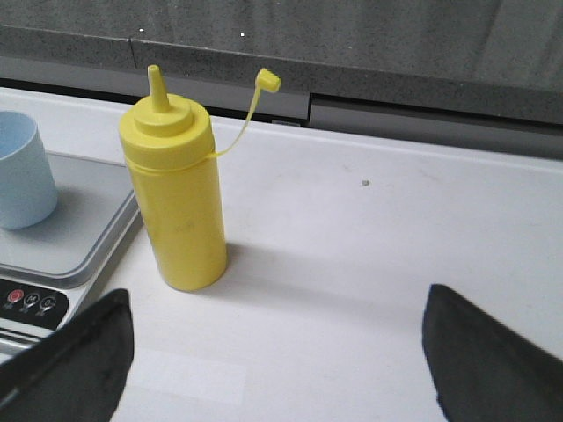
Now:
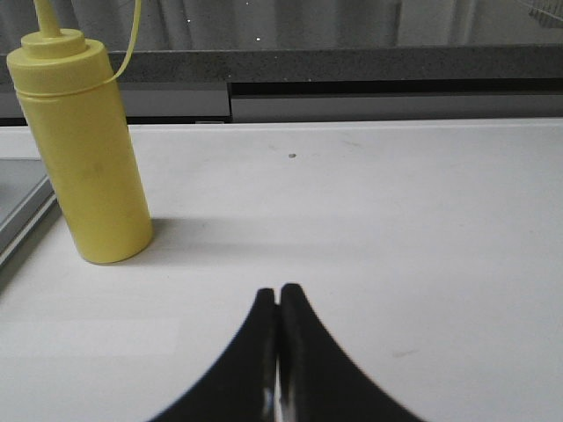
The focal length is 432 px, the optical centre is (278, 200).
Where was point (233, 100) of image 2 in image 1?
[313, 106]
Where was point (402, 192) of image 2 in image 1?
[474, 251]
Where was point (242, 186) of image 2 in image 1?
[313, 216]
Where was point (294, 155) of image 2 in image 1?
[368, 182]
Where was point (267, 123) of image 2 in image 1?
[344, 133]
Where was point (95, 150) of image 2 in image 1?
[189, 212]
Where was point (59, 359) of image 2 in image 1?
[143, 390]
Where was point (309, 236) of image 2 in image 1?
[373, 292]
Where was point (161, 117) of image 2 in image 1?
[240, 111]
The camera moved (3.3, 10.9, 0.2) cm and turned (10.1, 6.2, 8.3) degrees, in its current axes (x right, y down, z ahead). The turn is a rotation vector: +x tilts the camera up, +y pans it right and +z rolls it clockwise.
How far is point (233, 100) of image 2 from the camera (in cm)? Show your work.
Match in image 1: (313, 106)
Lens distortion: small
With the camera's turn undone = (313, 106) rotated by (-10.1, -6.2, -8.3) degrees = (258, 183)
Shift in y = 183 - 100 = 83 px
Pixels from centre = 183 - 200 = -17 px
Depth = (focal length * move down - pixels from centre * move ahead) / shift = (432 * 10.9 - (-17) * 0.2) / 83 = (4708.8 - (-3.4)) / 83 = 4712.2 / 83 = 56.8 cm
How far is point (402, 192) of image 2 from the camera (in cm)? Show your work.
Match in image 1: (474, 251)
Lens distortion: small
With the camera's turn undone = (474, 251) rotated by (-10.1, -6.2, -8.3) degrees = (436, 301)
Shift in y = 301 - 192 = 109 px
Pixels from centre = 301 - 200 = 101 px
Depth = (focal length * move down - pixels from centre * move ahead) / shift = (432 * 10.9 - 101 * 0.2) / 109 = (4708.8 - 20.2) / 109 = 4688.6 / 109 = 43.0 cm
